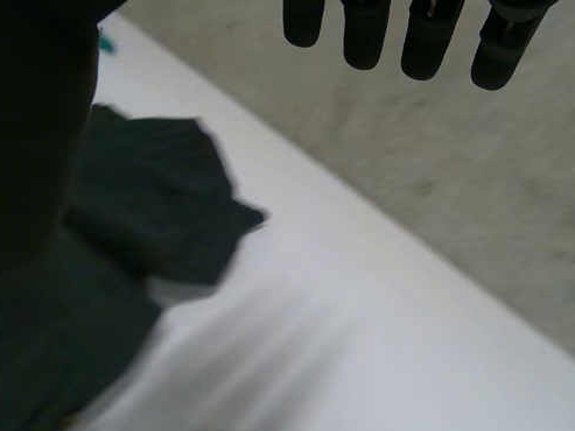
The photo places the cloth at (48,302) at a depth of 28 cm.
Between the spot at (464,178) and the spot at (201,228), the one that comes first in depth is the spot at (201,228).
The spot at (266,117) sits deeper in the scene than the spot at (47,384), by 54 cm.
